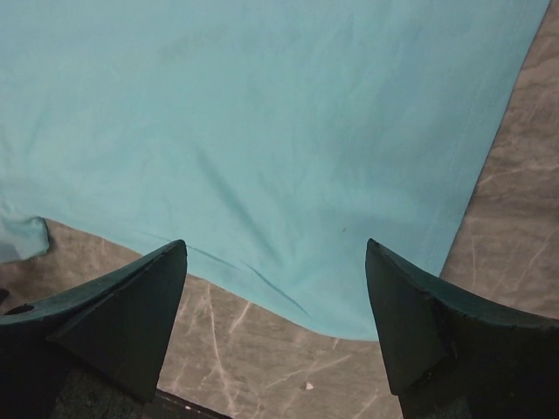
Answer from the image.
**Question:** Compare the depth of the surface at (122, 189) and the cloth near (262, 113). Which is farther?
**Answer:** The surface at (122, 189).

**Question:** Quick one: depth of the surface at (142, 220)?
**Answer:** Around 300 millimetres.

**Question:** From the camera, how far is the surface at (289, 113)?
**Answer:** Around 228 millimetres.

**Question:** i need the depth for the surface at (182, 311)
**Answer:** Around 317 millimetres.

**Question:** From where this photo was taken, how far away is the surface at (3, 124)?
**Answer:** Around 326 millimetres.

**Question:** From the camera's viewpoint, is the surface at (445, 225) closer in than the surface at (151, 340)?
**Answer:** No.

**Question:** Estimate how far the surface at (3, 124) lies from the cloth near (262, 113) in the physical scene.
**Answer:** Around 272 millimetres.

